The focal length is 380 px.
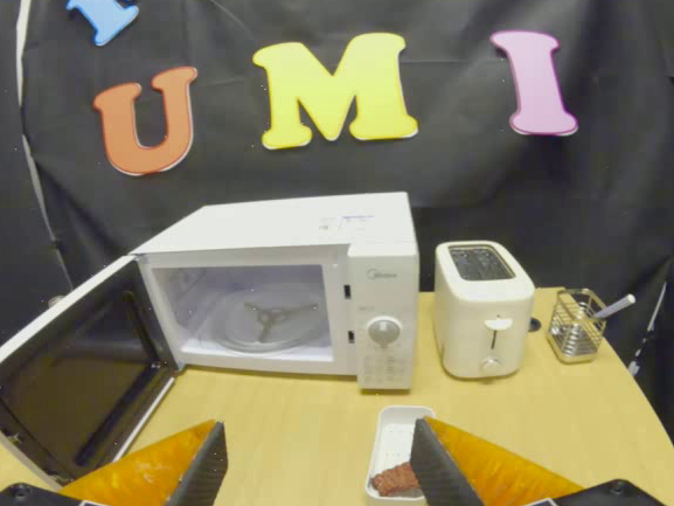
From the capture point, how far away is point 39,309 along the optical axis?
0.80 meters

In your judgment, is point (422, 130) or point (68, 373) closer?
point (68, 373)

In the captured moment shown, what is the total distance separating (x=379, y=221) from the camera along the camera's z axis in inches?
20.70

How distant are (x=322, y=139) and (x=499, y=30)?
1.809ft

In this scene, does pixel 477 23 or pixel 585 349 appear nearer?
pixel 585 349

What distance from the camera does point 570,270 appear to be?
0.83m

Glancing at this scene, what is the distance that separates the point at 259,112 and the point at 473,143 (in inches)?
19.82

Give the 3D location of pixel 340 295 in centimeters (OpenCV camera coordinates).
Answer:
(0.5, 6.1, 47.3)

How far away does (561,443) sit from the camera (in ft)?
1.14

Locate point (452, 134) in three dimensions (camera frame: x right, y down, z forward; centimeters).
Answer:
(26.7, -30.8, 78.7)

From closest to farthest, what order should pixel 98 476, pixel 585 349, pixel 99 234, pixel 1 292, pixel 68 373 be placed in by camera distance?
pixel 98 476 → pixel 68 373 → pixel 585 349 → pixel 1 292 → pixel 99 234

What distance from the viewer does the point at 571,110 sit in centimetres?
70.3

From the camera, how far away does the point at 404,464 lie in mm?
337

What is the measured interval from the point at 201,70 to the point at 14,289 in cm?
81.4

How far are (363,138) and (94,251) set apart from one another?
85.5cm

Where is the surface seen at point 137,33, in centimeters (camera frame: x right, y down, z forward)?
(-51.9, -70.7, 74.4)

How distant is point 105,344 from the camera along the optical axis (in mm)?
417

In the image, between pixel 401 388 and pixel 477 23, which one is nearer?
pixel 401 388

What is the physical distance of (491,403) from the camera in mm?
451

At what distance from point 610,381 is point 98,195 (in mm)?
1271

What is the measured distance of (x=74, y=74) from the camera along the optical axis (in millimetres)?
787

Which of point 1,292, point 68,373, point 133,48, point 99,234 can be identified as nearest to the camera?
point 68,373

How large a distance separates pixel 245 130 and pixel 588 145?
83.6 cm
